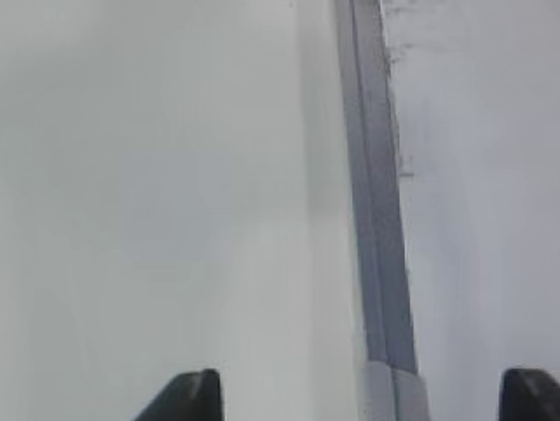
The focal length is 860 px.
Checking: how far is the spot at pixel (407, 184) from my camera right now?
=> roughly 323 mm
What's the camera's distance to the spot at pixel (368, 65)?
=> roughly 341 mm
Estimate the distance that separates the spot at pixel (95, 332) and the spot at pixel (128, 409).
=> roughly 31 mm
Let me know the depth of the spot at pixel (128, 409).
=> roughly 307 mm
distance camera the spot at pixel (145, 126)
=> roughly 342 mm
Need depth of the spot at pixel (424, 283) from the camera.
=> roughly 310 mm
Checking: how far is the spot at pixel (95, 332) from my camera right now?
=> roughly 317 mm
